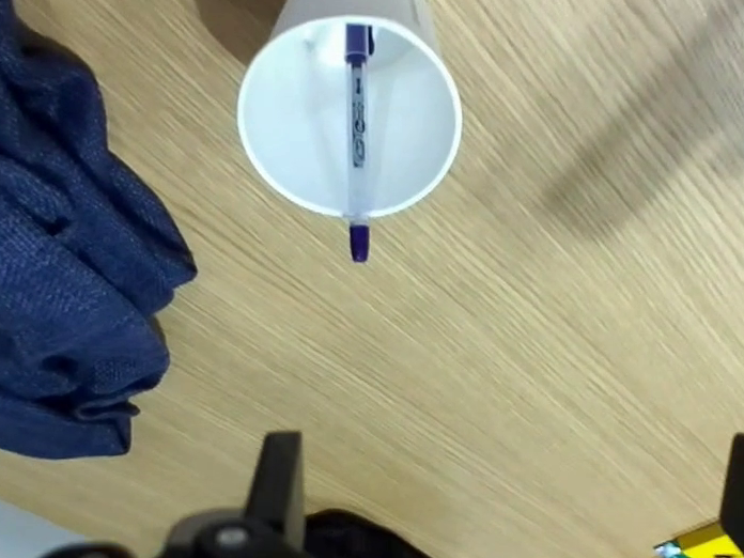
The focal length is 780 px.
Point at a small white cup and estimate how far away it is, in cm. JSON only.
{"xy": [294, 90], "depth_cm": 34.6}
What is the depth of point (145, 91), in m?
0.415
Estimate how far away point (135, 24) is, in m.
0.388
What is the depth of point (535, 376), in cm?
57.7
